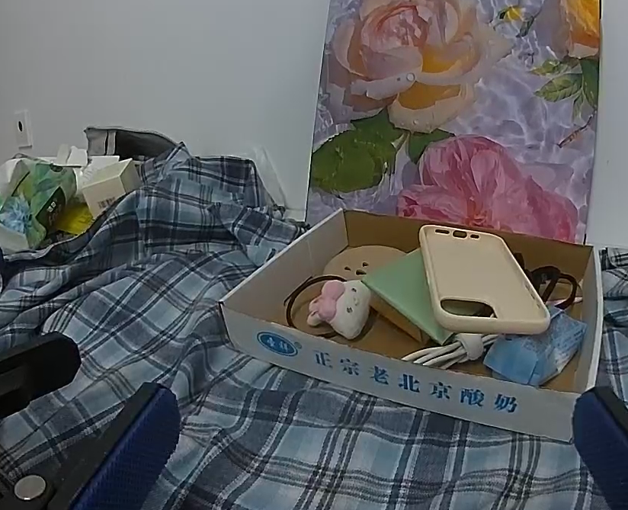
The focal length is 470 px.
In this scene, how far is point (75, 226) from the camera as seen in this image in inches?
21.56

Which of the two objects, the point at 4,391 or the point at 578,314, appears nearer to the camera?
the point at 4,391

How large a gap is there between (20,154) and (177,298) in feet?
2.98

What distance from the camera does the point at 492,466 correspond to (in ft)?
0.68

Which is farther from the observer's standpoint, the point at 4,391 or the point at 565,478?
the point at 565,478

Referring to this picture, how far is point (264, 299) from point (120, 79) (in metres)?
0.59

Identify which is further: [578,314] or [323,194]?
[323,194]

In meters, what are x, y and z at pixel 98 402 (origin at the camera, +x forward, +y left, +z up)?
(0.280, 0.147, -0.097)

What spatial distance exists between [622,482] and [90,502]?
0.325 feet

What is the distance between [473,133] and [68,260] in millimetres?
447

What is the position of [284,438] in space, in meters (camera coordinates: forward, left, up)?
(0.249, 0.018, -0.103)

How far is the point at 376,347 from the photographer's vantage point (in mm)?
315

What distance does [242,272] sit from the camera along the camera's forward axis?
43.7cm

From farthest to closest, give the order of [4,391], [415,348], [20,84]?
1. [20,84]
2. [415,348]
3. [4,391]

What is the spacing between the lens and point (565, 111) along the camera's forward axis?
365 millimetres

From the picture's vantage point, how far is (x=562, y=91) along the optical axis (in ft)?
1.20

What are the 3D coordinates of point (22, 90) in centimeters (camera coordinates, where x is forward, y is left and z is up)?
(90.9, 70.8, 38.2)

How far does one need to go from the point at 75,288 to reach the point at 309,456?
297mm

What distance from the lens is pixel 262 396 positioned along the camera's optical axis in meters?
0.28

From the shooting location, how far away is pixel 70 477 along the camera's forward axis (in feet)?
0.23

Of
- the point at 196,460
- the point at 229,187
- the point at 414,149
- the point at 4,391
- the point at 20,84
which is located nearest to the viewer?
the point at 4,391

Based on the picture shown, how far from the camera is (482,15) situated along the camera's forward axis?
15.54 inches

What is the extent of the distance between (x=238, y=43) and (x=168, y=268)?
34.7cm
